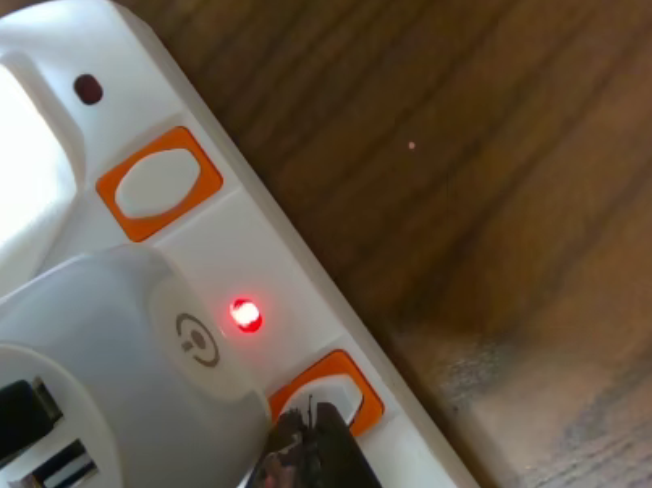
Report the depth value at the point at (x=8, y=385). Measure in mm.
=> It's 67 millimetres away.
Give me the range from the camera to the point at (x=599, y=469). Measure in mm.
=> Estimated at 113 millimetres.
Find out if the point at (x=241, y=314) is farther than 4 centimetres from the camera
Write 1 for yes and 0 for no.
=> 1
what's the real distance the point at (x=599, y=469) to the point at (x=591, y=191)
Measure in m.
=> It comes to 0.058 metres.
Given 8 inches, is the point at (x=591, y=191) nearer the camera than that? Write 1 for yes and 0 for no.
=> 1
